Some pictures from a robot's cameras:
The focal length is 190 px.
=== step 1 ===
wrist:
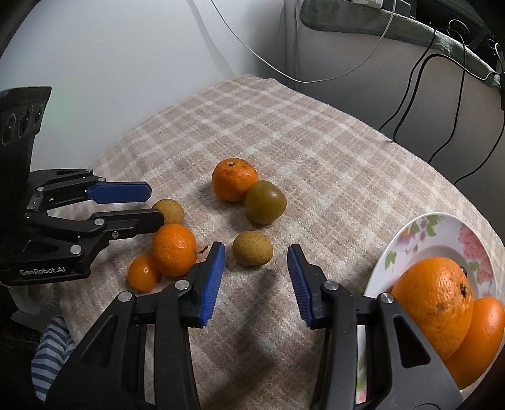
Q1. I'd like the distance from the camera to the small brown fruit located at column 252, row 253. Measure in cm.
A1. 12.3

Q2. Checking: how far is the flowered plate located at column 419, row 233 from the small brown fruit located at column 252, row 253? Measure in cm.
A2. 12.9

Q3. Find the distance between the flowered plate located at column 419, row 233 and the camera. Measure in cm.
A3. 10.6

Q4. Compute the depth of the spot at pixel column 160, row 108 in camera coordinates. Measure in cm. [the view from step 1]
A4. 29.8

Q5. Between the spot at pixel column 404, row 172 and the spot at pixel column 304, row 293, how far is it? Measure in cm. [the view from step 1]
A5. 19.9

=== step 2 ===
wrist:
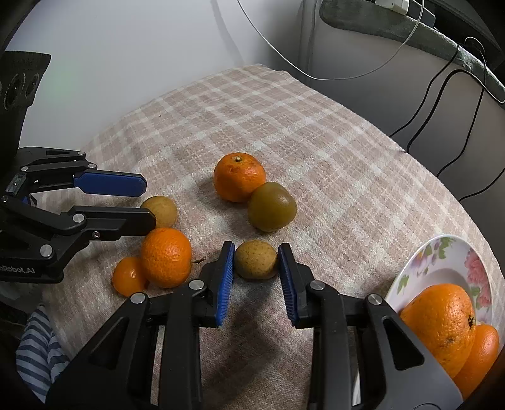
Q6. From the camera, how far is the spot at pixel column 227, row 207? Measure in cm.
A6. 14.9

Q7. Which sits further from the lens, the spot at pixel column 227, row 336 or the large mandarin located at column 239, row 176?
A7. large mandarin located at column 239, row 176

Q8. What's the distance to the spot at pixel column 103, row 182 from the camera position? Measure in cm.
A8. 11.1

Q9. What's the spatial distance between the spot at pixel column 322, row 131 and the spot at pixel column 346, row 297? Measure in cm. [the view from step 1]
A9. 20.4

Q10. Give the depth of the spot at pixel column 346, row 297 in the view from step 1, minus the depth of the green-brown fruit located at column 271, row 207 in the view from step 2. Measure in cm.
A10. -5.6

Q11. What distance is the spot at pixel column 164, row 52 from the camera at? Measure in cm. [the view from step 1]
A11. 23.2

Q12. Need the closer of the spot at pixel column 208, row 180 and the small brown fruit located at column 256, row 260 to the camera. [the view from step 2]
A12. small brown fruit located at column 256, row 260

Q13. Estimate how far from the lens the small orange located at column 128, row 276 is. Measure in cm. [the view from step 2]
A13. 9.8

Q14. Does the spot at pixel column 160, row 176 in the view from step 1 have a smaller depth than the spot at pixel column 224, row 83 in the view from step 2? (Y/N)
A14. Y

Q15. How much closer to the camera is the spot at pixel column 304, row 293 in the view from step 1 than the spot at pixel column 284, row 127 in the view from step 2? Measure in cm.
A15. 13.0

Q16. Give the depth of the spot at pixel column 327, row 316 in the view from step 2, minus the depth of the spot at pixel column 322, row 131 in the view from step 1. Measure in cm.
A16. -16.2

